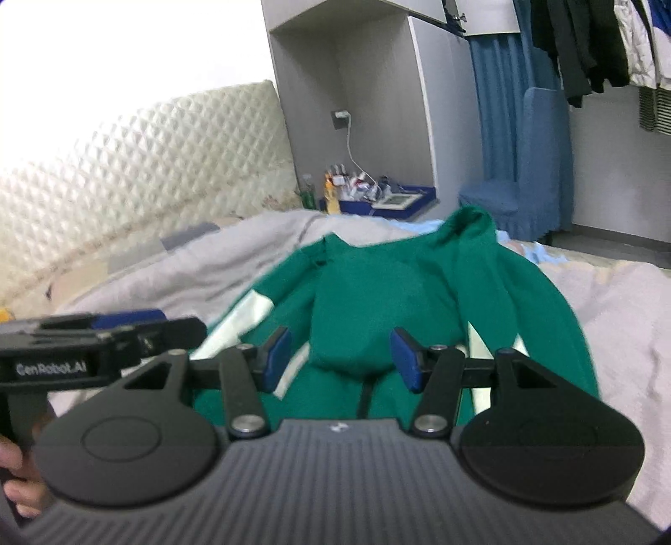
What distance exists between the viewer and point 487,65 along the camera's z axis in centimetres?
147.1

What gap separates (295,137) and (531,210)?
1.15 meters

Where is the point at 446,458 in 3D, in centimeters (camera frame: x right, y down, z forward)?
(2.0, 3.6, 4.6)

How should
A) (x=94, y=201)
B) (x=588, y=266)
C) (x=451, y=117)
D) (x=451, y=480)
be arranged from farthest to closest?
(x=451, y=117)
(x=94, y=201)
(x=588, y=266)
(x=451, y=480)

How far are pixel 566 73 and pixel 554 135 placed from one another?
36.4 cm

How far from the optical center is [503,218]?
1.31 metres

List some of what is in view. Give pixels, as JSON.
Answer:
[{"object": "jacket", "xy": [419, 285]}]

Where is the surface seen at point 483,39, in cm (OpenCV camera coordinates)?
(91.9, -143.6, 141.8)

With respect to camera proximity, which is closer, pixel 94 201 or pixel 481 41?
pixel 94 201

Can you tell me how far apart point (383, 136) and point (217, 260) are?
3.831 ft

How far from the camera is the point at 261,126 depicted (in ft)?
4.04

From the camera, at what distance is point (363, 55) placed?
1325 millimetres

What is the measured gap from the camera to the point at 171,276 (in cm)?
61.7

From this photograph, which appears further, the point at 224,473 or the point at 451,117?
the point at 451,117

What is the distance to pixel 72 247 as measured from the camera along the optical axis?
64.4 centimetres

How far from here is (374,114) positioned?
1.46 meters

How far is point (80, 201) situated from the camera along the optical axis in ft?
2.10

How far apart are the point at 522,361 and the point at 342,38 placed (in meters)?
1.78
